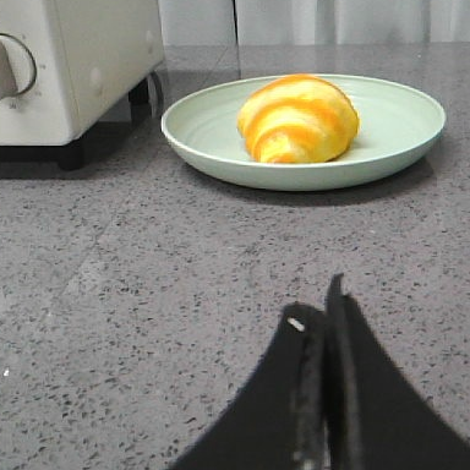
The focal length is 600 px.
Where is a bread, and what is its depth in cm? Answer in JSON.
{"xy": [296, 120], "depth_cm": 37.7}
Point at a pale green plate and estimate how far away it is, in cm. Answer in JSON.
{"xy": [403, 120], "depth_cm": 45.5}
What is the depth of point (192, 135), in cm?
43.5
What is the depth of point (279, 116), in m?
0.381
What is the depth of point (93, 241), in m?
0.324
